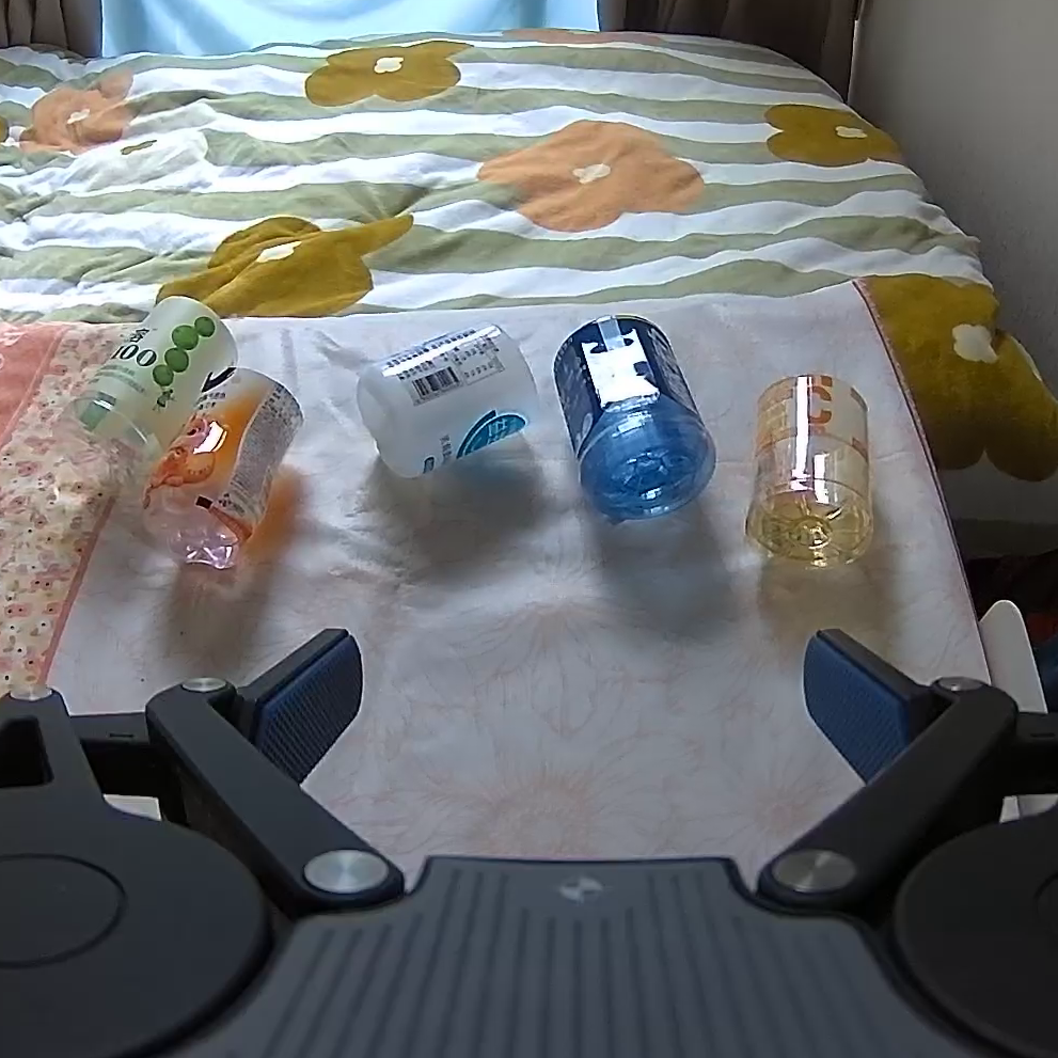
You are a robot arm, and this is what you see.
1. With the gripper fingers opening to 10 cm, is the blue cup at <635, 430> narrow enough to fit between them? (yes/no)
yes
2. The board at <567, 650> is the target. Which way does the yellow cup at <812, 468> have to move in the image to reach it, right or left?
left
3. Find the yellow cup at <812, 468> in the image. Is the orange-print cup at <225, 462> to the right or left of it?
left
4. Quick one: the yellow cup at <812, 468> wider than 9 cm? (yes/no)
no
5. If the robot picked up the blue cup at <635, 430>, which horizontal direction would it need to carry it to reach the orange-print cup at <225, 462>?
left
